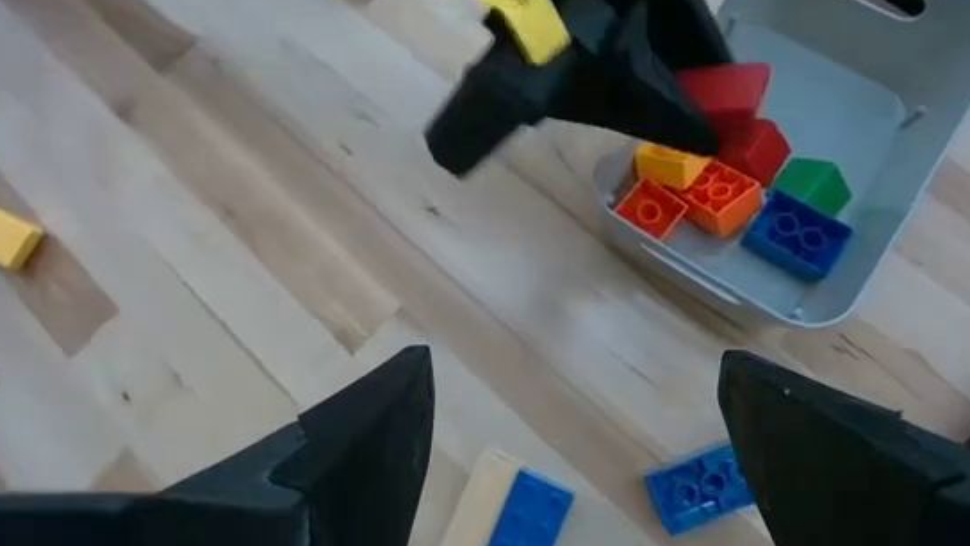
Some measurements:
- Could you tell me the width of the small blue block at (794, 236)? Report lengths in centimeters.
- 4.8 centimeters
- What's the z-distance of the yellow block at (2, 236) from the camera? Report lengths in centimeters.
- 39.7 centimeters
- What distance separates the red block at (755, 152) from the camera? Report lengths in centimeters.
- 34.1 centimeters
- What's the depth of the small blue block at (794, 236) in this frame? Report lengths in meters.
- 0.327 meters
